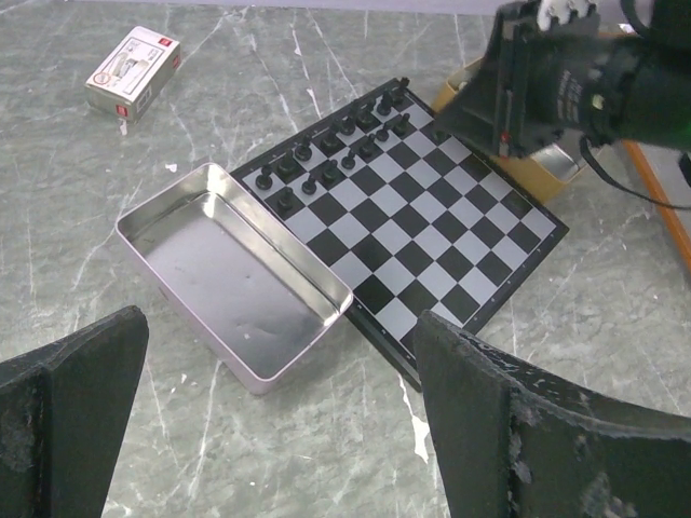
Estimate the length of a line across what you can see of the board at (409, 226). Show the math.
True span ≈ 28.4 cm
Opposite edges: (309, 126), (495, 312)
Span in pixels = √((495 − 309)² + (312 − 126)²) = 263 px
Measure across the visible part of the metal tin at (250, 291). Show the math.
True span ≈ 19.7 cm
Opposite edges: (156, 196), (308, 349)
Span in pixels = √((308 − 156)² + (349 − 196)²) = 216 px
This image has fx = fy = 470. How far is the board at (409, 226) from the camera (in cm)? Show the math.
Distance from the camera = focal length × true span ÷ span in pixels = 470 × 28.4 ÷ 263 = 50.8 cm
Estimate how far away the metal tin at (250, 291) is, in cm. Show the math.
Distance from the camera = focal length × true span ÷ span in pixels = 470 × 19.7 ÷ 216 = 42.9 cm
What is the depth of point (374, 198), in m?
0.50
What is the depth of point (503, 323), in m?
0.48
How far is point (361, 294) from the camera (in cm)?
44.5
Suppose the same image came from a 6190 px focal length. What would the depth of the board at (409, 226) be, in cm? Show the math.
Distance from the camera = focal length × true span ÷ span in pixels = 6190 × 28.4 ÷ 263 = 668.4 cm
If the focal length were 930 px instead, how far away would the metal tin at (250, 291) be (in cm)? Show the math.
Distance from the camera = focal length × true span ÷ span in pixels = 930 × 19.7 ÷ 216 = 84.8 cm
